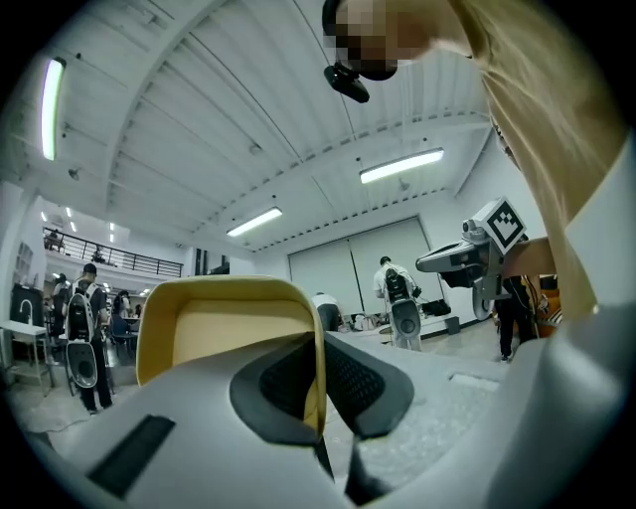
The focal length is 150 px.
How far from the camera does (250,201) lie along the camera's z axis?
227.2 centimetres

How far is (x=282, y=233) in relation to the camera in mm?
3667

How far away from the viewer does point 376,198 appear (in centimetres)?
285.9

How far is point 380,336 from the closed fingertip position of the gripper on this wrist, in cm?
323.0

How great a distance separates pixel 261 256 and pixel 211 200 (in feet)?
8.209

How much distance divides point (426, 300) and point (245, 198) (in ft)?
13.002

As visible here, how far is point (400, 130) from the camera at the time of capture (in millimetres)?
1339

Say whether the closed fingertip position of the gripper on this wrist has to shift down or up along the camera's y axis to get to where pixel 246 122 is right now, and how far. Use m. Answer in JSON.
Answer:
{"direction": "up", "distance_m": 1.426}

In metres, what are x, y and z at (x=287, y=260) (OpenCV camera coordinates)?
(-0.832, 0.128, 4.131)

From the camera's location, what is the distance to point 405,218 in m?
3.103

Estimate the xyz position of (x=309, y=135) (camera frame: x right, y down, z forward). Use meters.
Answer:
(-0.092, -1.392, 1.459)

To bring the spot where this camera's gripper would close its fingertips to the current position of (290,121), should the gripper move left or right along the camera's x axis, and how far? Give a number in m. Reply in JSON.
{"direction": "left", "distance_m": 0.291}

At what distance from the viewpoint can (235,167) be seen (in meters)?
1.654

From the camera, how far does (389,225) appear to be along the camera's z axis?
10.917ft

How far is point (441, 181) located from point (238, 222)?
431.8 centimetres

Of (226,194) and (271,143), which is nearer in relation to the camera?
(271,143)

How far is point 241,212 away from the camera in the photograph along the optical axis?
2.552 meters

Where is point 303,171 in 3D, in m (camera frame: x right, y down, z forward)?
(-0.185, -1.125, 1.831)

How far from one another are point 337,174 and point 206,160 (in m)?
1.823

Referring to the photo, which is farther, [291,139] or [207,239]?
[207,239]

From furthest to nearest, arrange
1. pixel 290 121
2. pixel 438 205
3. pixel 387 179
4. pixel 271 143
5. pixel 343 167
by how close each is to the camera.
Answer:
1. pixel 438 205
2. pixel 387 179
3. pixel 343 167
4. pixel 271 143
5. pixel 290 121

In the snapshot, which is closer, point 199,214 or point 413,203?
point 199,214

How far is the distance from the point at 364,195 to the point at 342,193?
46.9cm

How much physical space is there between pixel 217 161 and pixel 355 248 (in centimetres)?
316.3

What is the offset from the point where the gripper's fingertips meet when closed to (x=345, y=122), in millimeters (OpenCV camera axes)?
(303, -1553, 1234)

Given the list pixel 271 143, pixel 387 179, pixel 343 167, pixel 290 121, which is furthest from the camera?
pixel 387 179

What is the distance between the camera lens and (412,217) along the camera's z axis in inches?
121.73
